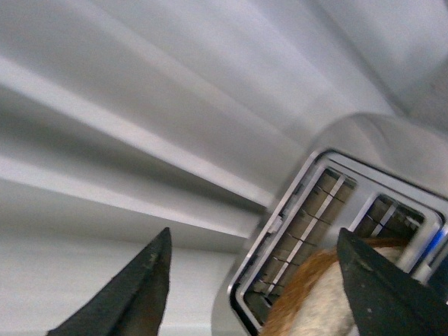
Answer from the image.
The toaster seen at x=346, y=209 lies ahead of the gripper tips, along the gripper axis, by 10.6 centimetres.
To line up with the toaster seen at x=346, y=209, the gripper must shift right.
